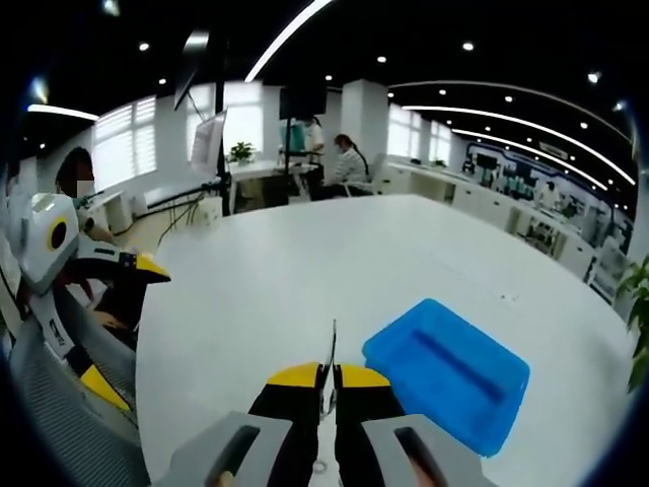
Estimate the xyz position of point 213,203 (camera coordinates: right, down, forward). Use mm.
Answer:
(-315, -156, 520)

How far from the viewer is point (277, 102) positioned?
11.999 ft

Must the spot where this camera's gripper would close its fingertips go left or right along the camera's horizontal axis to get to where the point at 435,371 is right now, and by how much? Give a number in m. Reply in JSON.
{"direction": "right", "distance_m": 0.122}

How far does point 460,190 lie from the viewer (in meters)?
2.22

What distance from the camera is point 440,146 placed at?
503.0 centimetres

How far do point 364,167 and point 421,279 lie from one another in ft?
6.97

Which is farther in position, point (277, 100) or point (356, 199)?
point (277, 100)

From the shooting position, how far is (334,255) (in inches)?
17.09

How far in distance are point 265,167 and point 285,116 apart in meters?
0.61

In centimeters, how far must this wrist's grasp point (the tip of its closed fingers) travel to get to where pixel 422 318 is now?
16.1

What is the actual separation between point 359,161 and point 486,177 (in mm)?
4128

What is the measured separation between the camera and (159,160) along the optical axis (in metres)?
2.88

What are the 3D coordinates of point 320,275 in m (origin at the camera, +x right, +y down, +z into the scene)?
(-0.011, 0.028, 0.371)

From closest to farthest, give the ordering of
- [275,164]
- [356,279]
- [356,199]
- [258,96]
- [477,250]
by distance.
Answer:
[356,279], [477,250], [356,199], [275,164], [258,96]

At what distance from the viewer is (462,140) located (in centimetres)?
493.5

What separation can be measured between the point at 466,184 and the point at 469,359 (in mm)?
2711

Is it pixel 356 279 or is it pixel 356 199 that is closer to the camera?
pixel 356 279

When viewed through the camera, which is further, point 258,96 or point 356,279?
point 258,96

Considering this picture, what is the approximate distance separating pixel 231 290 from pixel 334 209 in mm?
475

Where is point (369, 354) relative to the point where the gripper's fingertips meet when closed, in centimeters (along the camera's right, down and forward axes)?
(3.4, 2.3, 5.1)

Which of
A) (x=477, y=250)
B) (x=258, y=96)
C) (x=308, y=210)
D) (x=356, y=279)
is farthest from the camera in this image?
(x=258, y=96)

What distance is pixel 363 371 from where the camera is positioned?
89 millimetres

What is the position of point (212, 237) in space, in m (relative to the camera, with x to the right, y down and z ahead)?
(-0.294, -0.055, 0.492)

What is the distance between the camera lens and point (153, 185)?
3019 mm

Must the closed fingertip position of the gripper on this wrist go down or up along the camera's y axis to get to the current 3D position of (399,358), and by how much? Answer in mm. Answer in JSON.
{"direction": "down", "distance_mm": 55}

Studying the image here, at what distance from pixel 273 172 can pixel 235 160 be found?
51.63 inches

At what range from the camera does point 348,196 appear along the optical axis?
2.21 m
